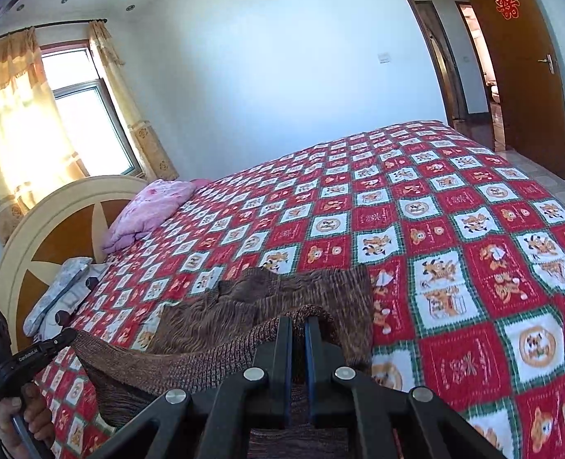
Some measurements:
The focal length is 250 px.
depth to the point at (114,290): 74.1 cm
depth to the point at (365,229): 45.0 cm
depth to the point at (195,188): 153.4 cm
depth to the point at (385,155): 75.1 cm
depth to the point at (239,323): 34.3 cm
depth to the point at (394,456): 3.6 cm
